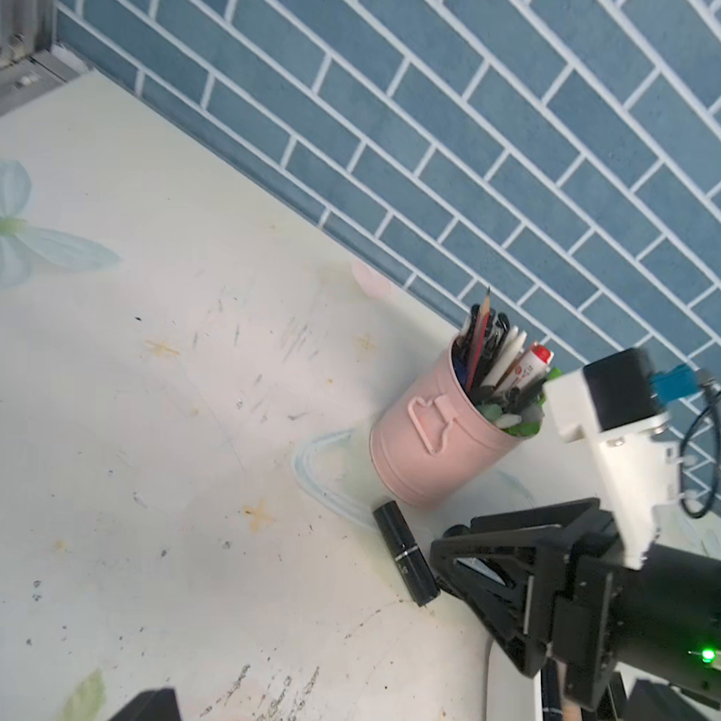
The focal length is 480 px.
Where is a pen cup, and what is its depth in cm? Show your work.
Pixel: (433, 443)
Edge pixels: (401, 395), (468, 481)
Span in the image = √((468 − 401)² + (481 − 395)²) = 109 px
Physical span ≈ 8.3 cm
Distance from the camera = focal length × physical span / span in the image = 480 × 8.3 / 109 = 36.6 cm
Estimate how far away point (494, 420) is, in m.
0.334
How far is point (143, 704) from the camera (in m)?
0.088
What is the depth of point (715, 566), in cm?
19.7
